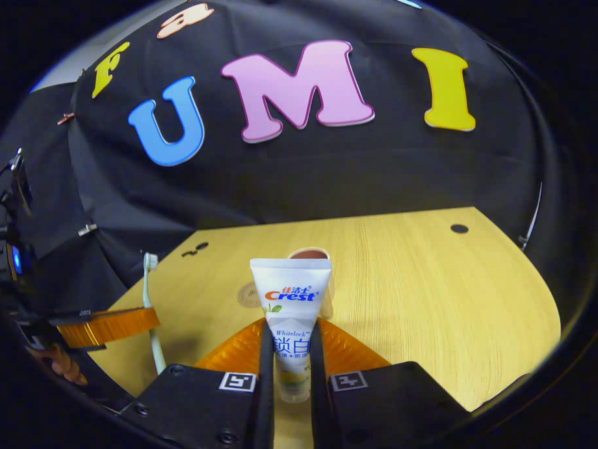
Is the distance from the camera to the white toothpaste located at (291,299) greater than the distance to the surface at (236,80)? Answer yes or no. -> no
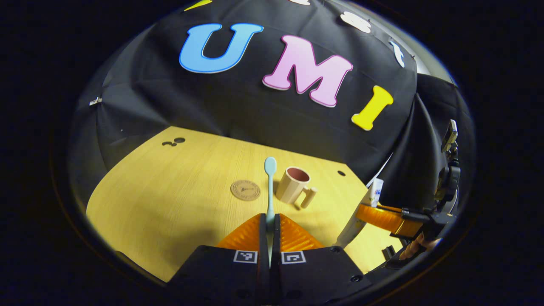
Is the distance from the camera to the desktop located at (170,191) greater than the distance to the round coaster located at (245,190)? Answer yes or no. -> no
